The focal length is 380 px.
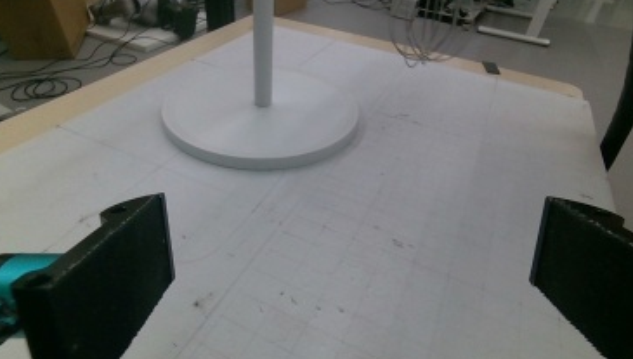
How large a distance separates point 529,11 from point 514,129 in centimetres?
356.3

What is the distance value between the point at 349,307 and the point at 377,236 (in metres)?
0.068

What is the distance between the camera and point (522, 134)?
0.435 meters

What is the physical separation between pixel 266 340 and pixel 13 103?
187.7 centimetres

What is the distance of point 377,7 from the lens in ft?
10.972

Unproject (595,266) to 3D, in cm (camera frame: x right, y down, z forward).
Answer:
(5.3, 1.6, 7.0)

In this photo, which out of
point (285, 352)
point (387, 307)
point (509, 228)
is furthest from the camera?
point (509, 228)

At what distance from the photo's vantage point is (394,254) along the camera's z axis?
274mm

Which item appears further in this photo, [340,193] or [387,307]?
[340,193]

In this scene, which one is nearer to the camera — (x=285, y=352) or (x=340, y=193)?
(x=285, y=352)

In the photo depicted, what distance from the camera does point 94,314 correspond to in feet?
0.211

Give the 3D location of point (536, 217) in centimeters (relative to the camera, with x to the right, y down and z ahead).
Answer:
(18.8, 3.3, 32.1)

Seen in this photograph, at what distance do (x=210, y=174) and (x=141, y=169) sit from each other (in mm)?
60

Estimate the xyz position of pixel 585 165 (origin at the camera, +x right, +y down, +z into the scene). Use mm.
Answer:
(282, -14, 395)

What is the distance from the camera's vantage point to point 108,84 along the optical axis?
0.453 meters

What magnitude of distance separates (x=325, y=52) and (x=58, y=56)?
1.963 meters

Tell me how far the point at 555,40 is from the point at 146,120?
11.461 ft

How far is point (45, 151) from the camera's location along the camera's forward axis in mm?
333

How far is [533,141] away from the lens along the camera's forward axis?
42.5 cm

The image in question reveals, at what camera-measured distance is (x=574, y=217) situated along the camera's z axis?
0.245ft

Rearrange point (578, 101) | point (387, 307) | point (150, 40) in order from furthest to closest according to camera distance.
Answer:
point (150, 40) → point (578, 101) → point (387, 307)

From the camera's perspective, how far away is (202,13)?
218.6 centimetres

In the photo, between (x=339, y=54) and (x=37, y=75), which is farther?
(x=37, y=75)
